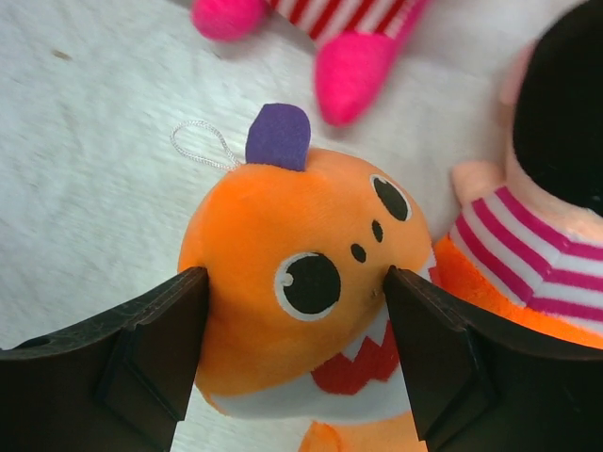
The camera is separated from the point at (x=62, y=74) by 21 centimeters.
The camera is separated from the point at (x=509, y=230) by 17 centimeters.
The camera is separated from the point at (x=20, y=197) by 22 centimeters.
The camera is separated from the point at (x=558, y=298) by 15 centimeters.
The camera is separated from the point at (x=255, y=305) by 12 centimeters.
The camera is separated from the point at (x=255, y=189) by 13 centimeters.
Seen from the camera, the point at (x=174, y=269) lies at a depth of 22 centimeters.
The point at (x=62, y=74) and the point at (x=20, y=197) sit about 8 centimeters from each other.
